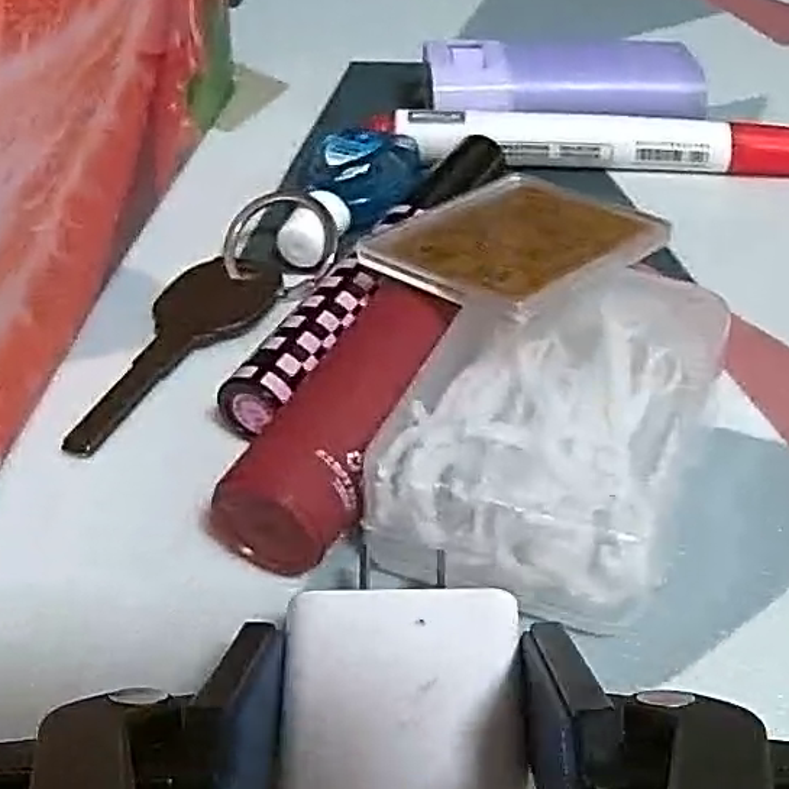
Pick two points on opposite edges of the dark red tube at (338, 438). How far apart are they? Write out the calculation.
Real span ≈ 6.8 cm
Edge pixels: (245, 556), (448, 302)
Apparent span = √((448 - 245)² + (556 - 302)²) = 325 px
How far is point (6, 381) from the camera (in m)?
0.23
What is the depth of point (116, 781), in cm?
8.0
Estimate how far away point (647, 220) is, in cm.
25.0
